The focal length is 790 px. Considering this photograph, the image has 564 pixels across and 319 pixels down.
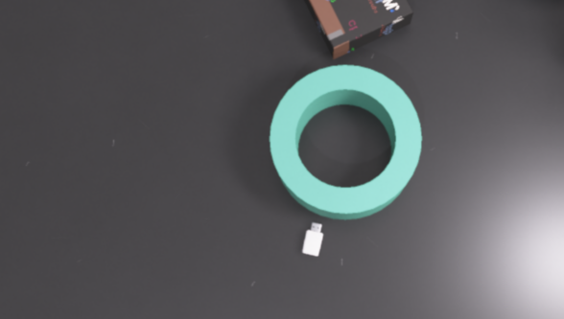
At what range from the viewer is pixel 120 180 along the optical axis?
647 mm

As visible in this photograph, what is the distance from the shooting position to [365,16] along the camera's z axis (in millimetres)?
627

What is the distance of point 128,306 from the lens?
62.9 centimetres

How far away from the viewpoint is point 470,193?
0.627 m

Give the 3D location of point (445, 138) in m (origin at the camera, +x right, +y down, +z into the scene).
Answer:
(0.133, -0.017, 0.636)

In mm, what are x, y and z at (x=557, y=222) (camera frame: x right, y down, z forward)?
(218, 50, 619)

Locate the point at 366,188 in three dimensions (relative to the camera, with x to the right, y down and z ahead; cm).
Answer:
(6.3, 2.1, 58.5)

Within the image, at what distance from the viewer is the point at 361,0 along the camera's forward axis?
63.0 cm

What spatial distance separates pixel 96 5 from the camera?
67.5cm

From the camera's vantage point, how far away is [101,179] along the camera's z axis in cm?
64.8

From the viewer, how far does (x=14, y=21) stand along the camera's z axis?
26.64 inches

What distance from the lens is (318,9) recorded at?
63.1cm
